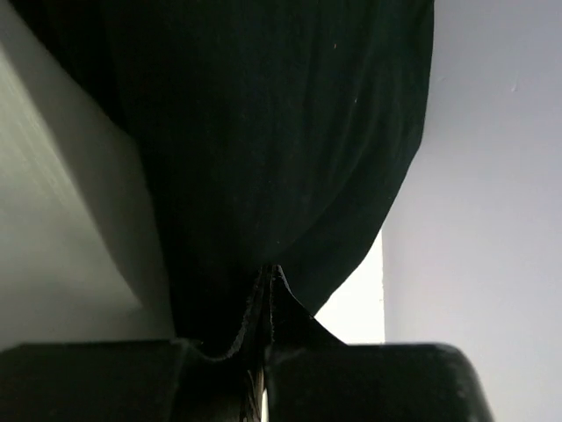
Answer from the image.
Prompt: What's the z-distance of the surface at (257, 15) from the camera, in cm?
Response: 11.6 centimetres

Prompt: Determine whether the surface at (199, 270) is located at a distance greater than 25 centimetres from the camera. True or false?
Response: False

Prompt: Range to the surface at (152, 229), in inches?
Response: 4.1 inches

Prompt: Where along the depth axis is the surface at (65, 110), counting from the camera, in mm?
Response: 78 millimetres

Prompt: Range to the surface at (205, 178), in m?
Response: 0.108 metres

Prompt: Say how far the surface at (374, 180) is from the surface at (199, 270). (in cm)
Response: 15.0 centimetres

